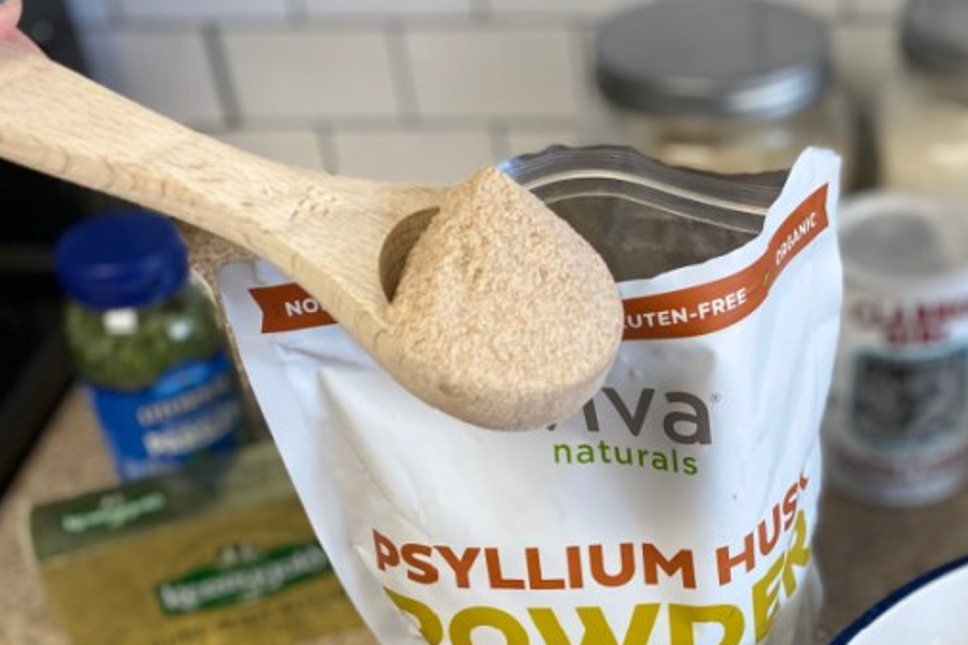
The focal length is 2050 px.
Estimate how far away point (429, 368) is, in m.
0.54
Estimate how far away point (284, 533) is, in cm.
74.6
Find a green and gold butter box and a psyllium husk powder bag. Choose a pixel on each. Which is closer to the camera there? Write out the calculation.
Green and gold butter box: pixel (186, 569), depth ≈ 73.8 cm
Psyllium husk powder bag: pixel (588, 525), depth ≈ 60.6 cm
Depths: 60.6 < 73.8
Closer to the camera: psyllium husk powder bag
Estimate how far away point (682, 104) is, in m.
0.82
